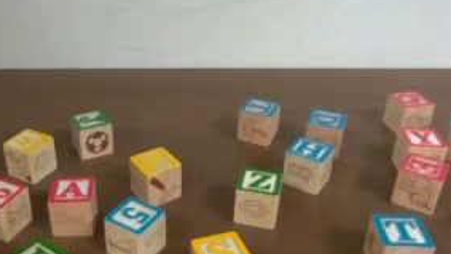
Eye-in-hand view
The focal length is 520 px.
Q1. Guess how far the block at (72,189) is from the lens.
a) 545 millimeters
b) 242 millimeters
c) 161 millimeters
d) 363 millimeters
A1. d)

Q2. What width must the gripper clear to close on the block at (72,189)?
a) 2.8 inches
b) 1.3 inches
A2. b)

